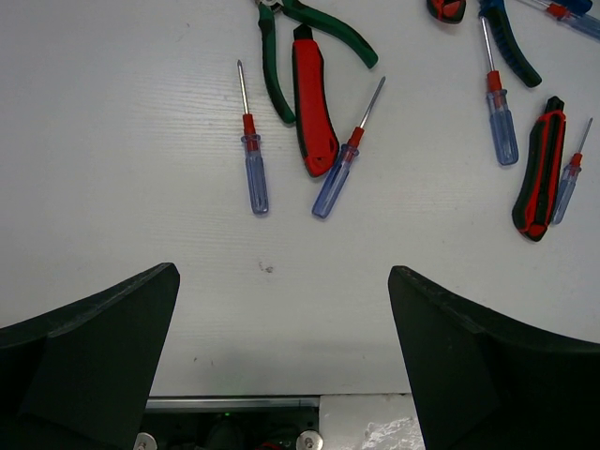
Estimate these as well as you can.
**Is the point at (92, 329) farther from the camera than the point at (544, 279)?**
no

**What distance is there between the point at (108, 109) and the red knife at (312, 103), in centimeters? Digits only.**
20.7

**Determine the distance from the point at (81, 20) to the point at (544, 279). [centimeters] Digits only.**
56.9

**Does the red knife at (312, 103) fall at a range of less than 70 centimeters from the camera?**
yes

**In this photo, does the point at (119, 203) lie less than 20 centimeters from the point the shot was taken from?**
no

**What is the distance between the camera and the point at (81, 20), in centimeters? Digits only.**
36.2

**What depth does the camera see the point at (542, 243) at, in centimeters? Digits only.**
41.3

